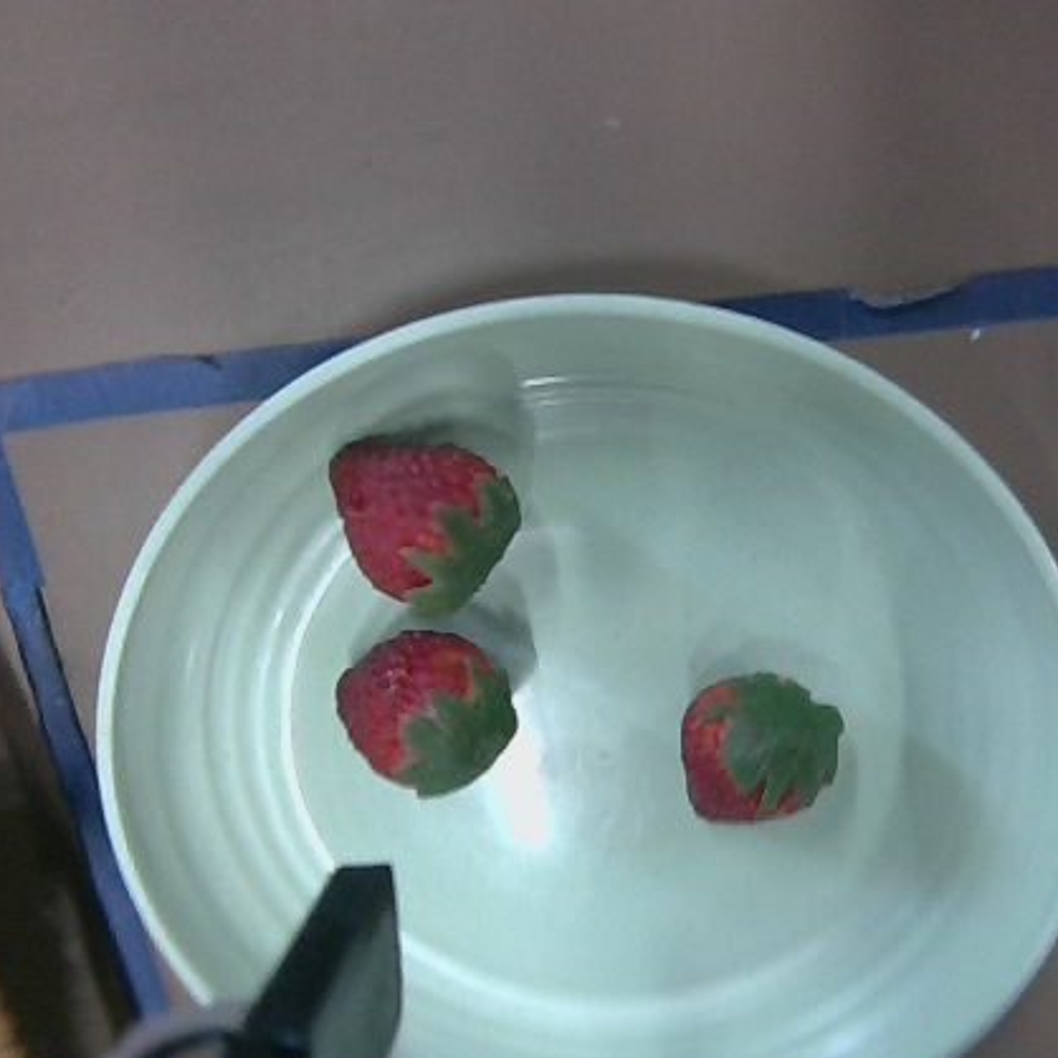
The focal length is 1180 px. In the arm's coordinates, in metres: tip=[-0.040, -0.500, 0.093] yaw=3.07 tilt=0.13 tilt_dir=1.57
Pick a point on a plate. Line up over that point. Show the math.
Plate: pixel (654, 993)
Going straight down, the gripper lands at: (718, 675)
Offset right in the image ≈ -0.015 m
Offset up in the image ≈ -0.085 m
Image right, in the arm's axes = (cos(yaw), sin(yaw)) = (cos(3.07), sin(3.07)) = (-0.997, 0.072)
Image up, in the arm's axes = (-sin(yaw), cos(yaw)) = (-0.072, -0.997)
Move = offset right × image right + offset up × image up = -0.015 × (-0.997, 0.072) + (-0.085) × (-0.072, -0.997) = (0.021, 0.084) m
Target = tip + move = (-0.040, -0.500) + (0.021, 0.084) = (-0.019, -0.416) m
Distance to move = √(0.021² + 0.084²) = 0.087 m
Lined up before the move (within 0.02 m)? 0.087 ≥ 0.02, so no
